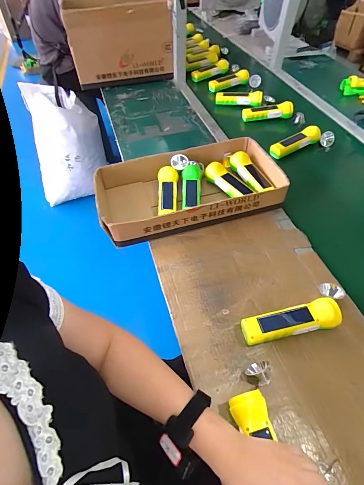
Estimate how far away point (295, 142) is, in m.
0.842
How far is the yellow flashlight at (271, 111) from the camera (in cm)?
98.6
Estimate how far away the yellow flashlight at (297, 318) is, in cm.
50.6
